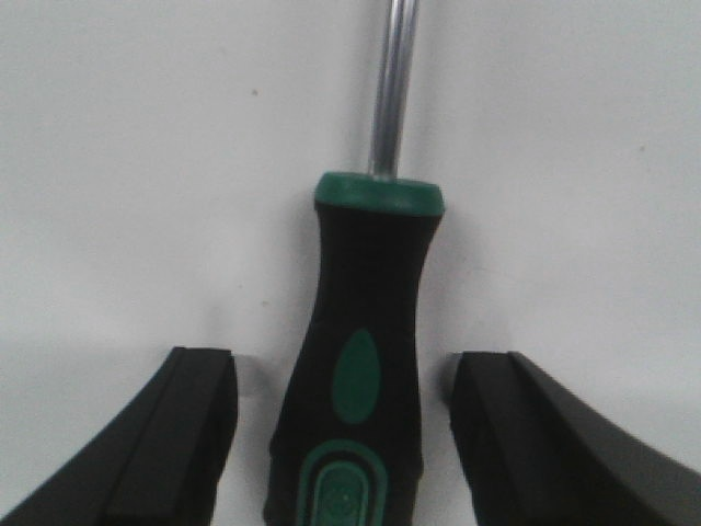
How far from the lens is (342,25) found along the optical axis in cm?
11.5

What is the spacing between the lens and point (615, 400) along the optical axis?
0.128 meters

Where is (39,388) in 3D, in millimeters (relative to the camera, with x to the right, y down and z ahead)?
(-71, 33, 125)

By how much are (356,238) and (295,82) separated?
4.3cm

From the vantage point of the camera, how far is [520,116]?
0.125 m

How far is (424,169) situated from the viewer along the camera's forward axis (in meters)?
0.122

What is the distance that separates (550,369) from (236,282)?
7.7 centimetres

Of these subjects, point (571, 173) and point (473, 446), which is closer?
point (473, 446)

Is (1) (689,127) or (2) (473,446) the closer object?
(2) (473,446)

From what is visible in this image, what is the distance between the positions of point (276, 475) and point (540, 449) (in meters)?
0.052

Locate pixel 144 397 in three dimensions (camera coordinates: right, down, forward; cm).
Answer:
(-3.5, 2.6, 9.4)

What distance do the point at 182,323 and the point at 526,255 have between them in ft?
0.267

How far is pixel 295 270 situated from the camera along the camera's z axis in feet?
0.398

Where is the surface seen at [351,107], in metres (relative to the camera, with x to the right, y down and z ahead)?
(0.000, -0.030, 0.118)

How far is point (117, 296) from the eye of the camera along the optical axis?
0.125 m

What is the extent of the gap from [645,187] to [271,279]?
0.087m

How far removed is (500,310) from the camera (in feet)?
0.411

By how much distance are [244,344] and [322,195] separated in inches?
1.69

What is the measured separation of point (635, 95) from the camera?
12.1 cm

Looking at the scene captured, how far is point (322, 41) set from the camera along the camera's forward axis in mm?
117
